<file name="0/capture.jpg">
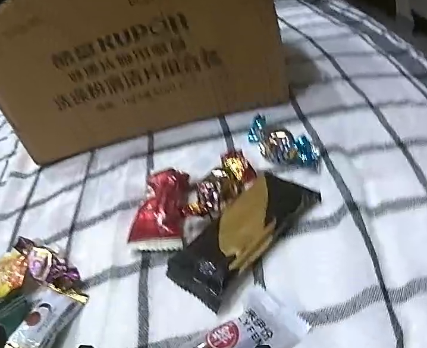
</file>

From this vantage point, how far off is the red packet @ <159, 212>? 20.6 centimetres.
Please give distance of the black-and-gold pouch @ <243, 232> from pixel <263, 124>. 9.9 centimetres.
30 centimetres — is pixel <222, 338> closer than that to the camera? Yes.
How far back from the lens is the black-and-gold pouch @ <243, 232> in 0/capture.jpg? 18.7 centimetres.
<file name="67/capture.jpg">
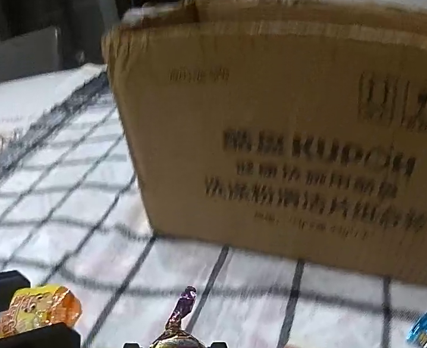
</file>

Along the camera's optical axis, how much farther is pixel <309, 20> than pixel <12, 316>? 15.0 centimetres.
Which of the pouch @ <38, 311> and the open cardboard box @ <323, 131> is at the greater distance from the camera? The open cardboard box.
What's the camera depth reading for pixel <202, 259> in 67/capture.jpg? 24.7 centimetres.
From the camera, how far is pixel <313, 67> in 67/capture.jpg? 15.9 centimetres.
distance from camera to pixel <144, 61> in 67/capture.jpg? 18.7 centimetres.
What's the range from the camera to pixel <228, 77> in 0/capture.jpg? 27.4 centimetres.
